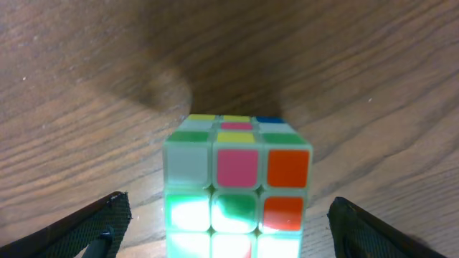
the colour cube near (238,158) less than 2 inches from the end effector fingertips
Yes.
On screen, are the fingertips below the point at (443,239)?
No.
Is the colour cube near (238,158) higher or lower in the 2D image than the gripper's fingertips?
Higher.
